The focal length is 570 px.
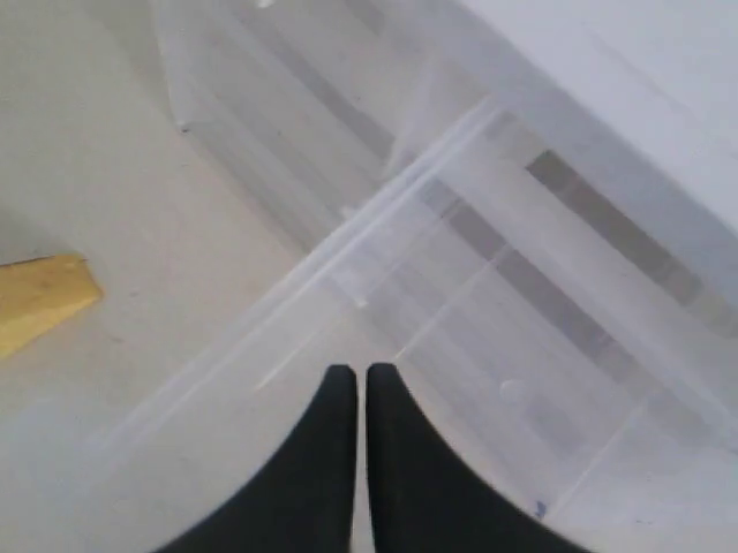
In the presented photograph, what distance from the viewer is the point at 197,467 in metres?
0.307

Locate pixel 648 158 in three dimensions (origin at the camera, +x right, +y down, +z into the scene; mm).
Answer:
(62, -21, 127)

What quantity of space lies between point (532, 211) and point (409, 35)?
0.079 meters

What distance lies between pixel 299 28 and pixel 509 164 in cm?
9.4

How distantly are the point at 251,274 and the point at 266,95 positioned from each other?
128 mm

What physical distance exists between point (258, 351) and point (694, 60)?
0.265 m

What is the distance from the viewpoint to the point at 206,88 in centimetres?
31.6

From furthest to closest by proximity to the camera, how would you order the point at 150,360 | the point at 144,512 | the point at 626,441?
the point at 150,360, the point at 144,512, the point at 626,441

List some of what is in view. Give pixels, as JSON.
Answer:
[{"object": "clear drawer wall", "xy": [290, 302]}]

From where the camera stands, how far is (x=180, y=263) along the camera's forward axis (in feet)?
1.161

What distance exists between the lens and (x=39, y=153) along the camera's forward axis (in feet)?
1.217

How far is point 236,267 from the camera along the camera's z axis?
1.177 feet

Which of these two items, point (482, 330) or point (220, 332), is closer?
point (482, 330)

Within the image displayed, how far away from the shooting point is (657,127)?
5.16 inches

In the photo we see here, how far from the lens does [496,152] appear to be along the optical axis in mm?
211

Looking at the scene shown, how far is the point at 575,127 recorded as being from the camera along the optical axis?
0.446 feet

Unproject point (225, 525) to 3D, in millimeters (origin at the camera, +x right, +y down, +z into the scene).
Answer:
(-16, 30, 64)

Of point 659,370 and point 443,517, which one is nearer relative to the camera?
point 443,517
